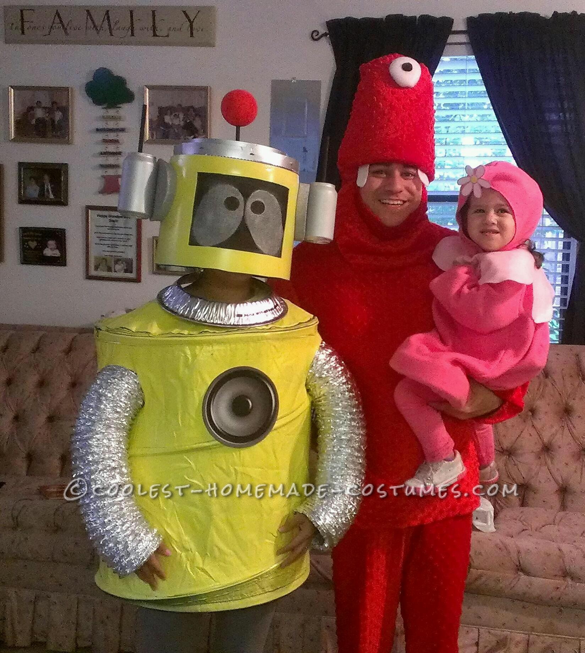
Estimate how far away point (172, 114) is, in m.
2.469
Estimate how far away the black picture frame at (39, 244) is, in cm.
262.5
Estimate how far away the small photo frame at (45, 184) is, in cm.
258.2
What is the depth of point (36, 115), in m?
2.557
